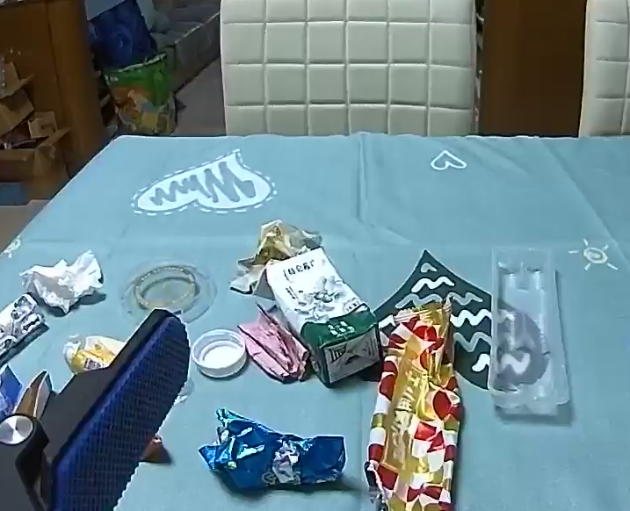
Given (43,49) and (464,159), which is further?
(43,49)

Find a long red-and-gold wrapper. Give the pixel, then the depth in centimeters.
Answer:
(419, 421), 32.4 centimeters

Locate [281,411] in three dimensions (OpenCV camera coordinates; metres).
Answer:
(-0.025, 0.106, 0.360)

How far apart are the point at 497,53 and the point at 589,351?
1807 millimetres

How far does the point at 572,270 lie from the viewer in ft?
1.477

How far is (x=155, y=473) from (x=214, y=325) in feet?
0.477

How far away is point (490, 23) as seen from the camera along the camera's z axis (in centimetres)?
186.5

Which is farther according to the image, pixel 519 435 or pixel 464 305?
pixel 464 305

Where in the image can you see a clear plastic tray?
(525, 328)

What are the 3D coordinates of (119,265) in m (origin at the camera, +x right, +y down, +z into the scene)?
(-0.192, 0.015, 0.510)

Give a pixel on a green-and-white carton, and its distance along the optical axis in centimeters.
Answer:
(323,317), 38.2 centimeters

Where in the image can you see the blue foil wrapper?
[271, 452]

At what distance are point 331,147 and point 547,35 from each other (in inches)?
61.29

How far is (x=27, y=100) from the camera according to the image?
7.268 feet

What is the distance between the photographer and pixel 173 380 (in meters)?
0.113

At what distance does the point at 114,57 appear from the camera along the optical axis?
2653 millimetres

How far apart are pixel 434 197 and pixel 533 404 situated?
0.296 meters

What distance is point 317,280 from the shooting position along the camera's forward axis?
0.417m

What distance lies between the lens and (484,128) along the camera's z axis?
205.7 centimetres

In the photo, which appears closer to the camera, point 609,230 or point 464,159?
point 609,230

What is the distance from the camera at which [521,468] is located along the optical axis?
0.299 metres
